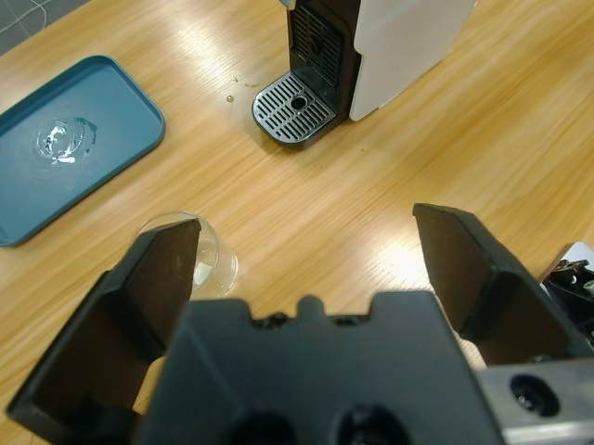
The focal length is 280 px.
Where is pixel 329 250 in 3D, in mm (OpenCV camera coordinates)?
(30, 11, 305)

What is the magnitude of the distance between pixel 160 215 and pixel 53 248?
0.400ft

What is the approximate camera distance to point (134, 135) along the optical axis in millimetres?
335

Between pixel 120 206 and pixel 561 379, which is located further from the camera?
pixel 120 206

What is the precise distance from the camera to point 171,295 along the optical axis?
0.319ft

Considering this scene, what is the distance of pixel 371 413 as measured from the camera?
0.04 meters

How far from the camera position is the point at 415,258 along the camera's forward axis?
0.30 m

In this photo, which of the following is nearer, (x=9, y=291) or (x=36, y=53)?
(x=9, y=291)

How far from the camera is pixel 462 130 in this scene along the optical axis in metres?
0.34

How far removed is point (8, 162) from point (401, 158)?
18.88 inches

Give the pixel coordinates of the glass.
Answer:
(218,270)

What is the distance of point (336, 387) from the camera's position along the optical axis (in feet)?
0.14

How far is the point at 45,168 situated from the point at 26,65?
17.8 centimetres

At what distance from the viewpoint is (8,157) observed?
0.33m

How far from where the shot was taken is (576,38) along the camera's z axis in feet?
1.27

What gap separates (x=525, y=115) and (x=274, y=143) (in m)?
0.33

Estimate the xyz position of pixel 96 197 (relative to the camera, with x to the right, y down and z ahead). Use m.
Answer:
(-0.239, -0.049, 0.316)

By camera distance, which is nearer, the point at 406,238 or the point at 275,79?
the point at 406,238
